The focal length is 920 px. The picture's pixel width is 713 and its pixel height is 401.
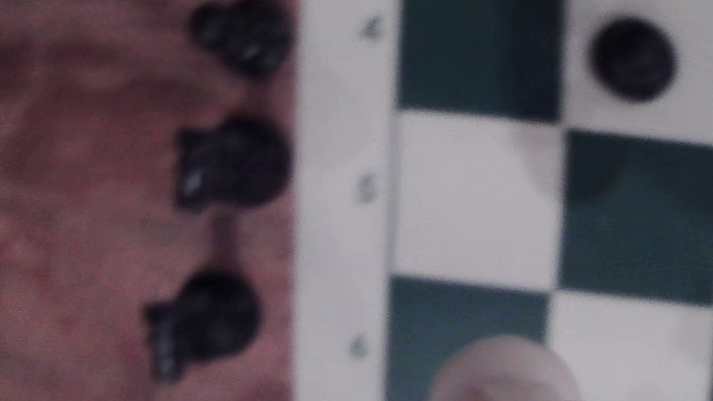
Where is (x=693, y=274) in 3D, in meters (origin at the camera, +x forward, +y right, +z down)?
(0.190, 0.073, 0.016)

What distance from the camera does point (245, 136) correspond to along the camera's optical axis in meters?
0.20

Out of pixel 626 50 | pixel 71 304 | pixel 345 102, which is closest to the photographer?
pixel 626 50

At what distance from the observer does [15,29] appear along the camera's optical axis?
0.744 feet

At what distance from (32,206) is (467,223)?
115mm

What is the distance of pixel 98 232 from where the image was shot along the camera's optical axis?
0.23 m

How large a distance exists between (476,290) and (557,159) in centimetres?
3.4

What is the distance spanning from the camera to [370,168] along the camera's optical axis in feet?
0.68

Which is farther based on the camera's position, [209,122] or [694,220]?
[209,122]

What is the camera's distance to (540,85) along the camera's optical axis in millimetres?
196

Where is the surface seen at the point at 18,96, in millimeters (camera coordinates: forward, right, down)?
(228, -92, -29)

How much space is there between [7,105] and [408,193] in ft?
0.37

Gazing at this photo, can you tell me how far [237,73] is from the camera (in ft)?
0.70

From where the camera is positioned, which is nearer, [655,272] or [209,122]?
[655,272]

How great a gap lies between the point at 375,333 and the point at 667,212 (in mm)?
71

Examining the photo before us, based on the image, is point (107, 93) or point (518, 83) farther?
point (107, 93)

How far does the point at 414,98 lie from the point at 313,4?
0.03 metres

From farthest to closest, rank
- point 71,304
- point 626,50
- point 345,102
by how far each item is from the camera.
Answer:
point 71,304, point 345,102, point 626,50

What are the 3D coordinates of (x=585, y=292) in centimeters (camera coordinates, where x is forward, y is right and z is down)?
(19.6, 5.0, 2.0)

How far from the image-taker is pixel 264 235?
8.44 inches

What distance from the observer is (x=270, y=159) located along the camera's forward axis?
0.20 metres

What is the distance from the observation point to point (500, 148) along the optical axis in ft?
0.65
